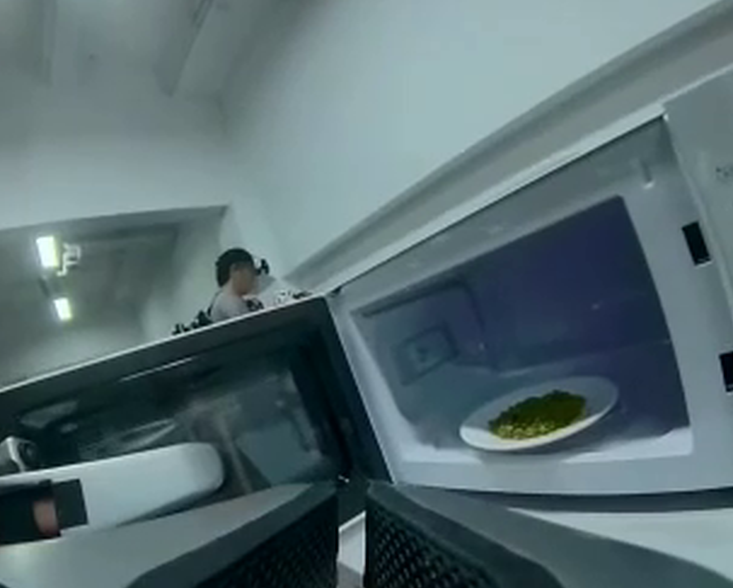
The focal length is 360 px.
The surface at (620,369) — depth?
(A) 0.2 feet
(B) 1.2 feet
(C) 0.6 feet
(D) 0.3 feet

B

Need depth of the surface at (441,78) from the camera.
(A) 2.9 feet
(B) 4.6 feet

B

Which one is closer to the lens, the surface at (315,131) or the surface at (204,141), in this image?
(A) the surface at (315,131)
(B) the surface at (204,141)

A

Guess how far the surface at (231,32) is from the lens.
(A) 13.8 feet
(B) 7.0 feet

B

Between the surface at (351,245) and the surface at (272,538), what's closest to the camera?
(A) the surface at (351,245)
(B) the surface at (272,538)

B

